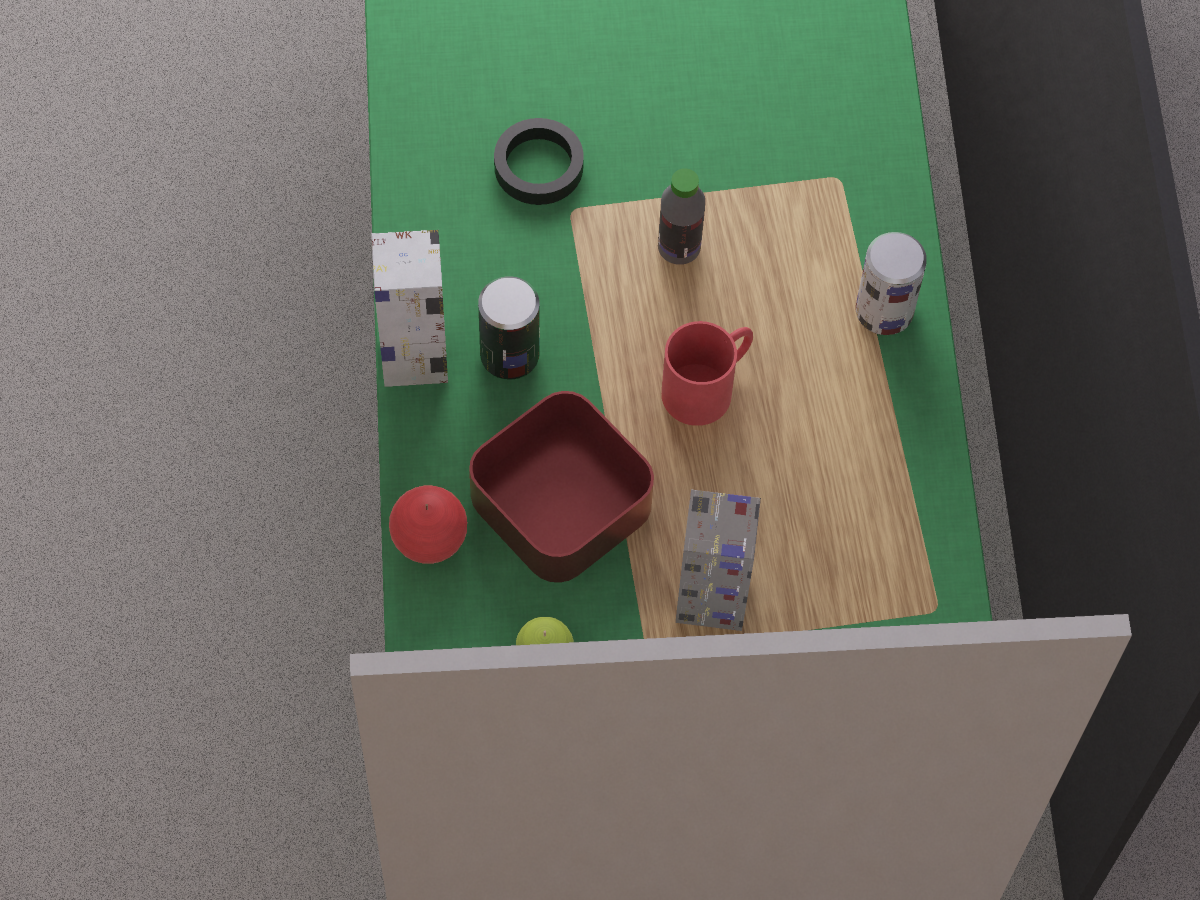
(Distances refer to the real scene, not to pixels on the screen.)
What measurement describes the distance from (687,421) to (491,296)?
0.260 metres

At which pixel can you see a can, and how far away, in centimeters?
(509,327), 294.3 centimeters

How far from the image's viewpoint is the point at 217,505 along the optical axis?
3.900 meters

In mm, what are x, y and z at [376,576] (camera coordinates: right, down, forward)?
(-314, 178, 3856)

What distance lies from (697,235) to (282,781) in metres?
1.084

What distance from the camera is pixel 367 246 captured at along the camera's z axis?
13.440 feet

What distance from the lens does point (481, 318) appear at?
295.8cm

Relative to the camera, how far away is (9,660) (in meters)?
3.788

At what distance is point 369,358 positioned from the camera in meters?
4.012

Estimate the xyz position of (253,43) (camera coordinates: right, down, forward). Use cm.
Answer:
(-53.7, -63.0, 425.6)

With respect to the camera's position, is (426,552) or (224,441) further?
(224,441)

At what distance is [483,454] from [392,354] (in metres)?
0.149

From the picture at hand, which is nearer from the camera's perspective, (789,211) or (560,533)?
(560,533)

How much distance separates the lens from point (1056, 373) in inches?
139.84

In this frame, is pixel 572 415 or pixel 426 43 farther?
pixel 426 43

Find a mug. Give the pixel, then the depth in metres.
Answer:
(701, 371), 3.055 metres

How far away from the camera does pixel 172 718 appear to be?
375.5cm

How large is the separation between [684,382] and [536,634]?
0.321 m

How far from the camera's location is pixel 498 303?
2.953 m
